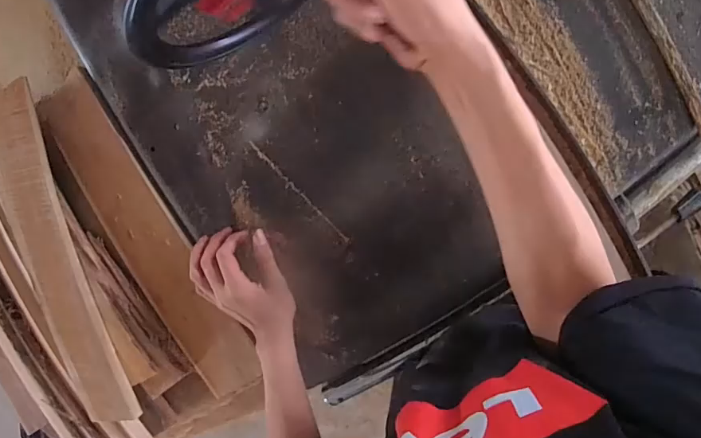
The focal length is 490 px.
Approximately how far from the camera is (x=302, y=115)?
1.865 feet

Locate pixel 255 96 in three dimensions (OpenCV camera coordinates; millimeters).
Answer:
(-115, -149, 578)

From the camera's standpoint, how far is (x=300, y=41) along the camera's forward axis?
55.2cm

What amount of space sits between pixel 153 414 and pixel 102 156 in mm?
394

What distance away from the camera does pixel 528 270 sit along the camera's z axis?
342 mm

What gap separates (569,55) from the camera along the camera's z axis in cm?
49.4

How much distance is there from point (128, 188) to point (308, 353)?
335mm

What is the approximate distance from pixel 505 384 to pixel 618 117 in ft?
1.160

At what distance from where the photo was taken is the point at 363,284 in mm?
593

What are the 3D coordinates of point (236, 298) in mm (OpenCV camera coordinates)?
(-130, 94, 555)

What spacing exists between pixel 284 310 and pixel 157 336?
219 millimetres

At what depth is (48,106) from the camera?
2.168ft

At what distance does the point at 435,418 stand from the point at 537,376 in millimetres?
78

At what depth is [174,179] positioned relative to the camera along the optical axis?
2.021ft

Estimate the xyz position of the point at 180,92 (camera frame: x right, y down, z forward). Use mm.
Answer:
(-220, -164, 595)

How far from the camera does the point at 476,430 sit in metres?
0.278

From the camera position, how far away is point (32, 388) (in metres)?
0.695
